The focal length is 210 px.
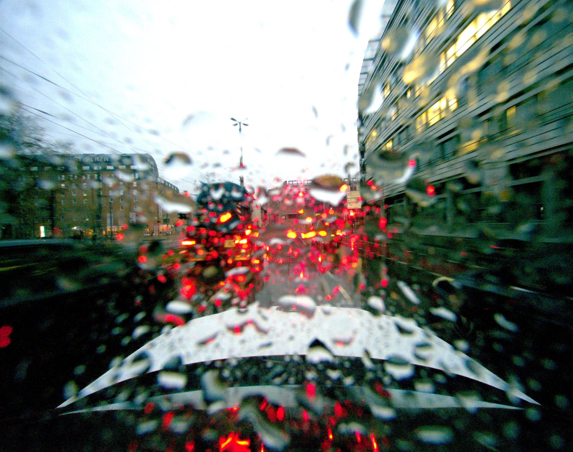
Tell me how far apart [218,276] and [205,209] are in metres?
2.92

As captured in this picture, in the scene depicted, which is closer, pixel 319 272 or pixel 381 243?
pixel 319 272

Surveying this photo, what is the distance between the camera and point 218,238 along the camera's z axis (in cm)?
849

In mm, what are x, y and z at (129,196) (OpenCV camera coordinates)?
(-54957, -9334, 73063)

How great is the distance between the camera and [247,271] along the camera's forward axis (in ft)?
26.9

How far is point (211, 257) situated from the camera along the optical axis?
8.38 metres

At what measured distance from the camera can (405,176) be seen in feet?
70.3

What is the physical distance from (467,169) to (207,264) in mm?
13398

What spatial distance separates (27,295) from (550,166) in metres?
17.2

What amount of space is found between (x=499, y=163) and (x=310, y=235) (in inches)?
411

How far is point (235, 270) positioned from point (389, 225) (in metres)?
24.0

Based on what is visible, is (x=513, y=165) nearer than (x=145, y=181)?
Yes

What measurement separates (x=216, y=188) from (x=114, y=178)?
283 ft

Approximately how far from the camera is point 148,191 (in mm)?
73566

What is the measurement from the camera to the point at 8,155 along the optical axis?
4.58 meters

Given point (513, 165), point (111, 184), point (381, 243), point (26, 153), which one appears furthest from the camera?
point (111, 184)

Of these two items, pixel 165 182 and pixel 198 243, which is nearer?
pixel 198 243

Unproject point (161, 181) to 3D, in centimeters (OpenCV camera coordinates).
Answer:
(-981, -323, 1632)

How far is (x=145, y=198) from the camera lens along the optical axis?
241 feet

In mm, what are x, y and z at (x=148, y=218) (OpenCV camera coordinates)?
(-48624, -1975, 73565)

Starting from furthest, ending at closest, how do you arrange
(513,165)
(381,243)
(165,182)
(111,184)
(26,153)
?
(111,184) → (381,243) → (165,182) → (513,165) → (26,153)

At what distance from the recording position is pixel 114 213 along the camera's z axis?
2864 inches

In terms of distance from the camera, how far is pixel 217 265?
28.3 feet
